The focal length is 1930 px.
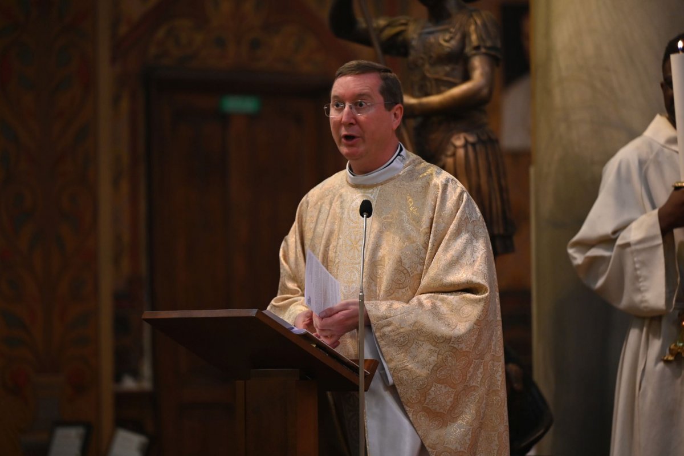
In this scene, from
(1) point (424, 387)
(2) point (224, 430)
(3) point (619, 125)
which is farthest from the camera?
(2) point (224, 430)

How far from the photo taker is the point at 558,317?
8953 millimetres

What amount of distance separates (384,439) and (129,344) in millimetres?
8050

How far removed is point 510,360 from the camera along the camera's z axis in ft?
27.0

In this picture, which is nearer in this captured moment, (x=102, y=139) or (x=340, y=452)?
(x=340, y=452)

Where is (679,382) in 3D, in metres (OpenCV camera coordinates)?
(1.21, 0.55, 6.96)

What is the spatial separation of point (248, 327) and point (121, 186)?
9.21 m

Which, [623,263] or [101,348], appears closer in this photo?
[623,263]

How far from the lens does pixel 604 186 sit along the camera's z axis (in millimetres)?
7605

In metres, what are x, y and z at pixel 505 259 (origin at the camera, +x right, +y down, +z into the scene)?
(1.30, 0.25, 15.31)

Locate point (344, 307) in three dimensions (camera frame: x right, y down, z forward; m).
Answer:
(0.01, 0.23, 5.64)

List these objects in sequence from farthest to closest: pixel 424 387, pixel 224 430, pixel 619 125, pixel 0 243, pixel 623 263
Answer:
pixel 224 430 > pixel 0 243 > pixel 619 125 > pixel 623 263 > pixel 424 387

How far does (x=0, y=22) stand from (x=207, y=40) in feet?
9.63

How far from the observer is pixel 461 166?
329 inches

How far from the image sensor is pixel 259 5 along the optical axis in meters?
14.6

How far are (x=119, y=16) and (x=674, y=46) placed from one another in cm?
723

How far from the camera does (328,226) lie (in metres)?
6.58

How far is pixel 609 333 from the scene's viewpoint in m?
8.64

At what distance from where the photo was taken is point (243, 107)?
50.0 feet

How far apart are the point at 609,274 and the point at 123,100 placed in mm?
7355

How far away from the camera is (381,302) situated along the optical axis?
589cm

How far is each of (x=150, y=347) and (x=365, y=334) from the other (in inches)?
320

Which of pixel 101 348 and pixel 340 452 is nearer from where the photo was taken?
pixel 340 452
